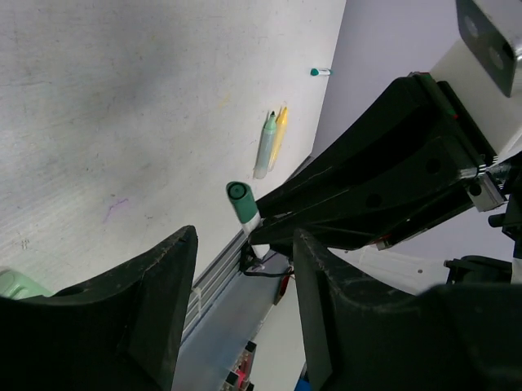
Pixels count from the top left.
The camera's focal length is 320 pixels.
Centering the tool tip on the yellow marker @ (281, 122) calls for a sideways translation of 4 cm to the right.
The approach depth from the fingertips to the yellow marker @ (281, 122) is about 32 cm.
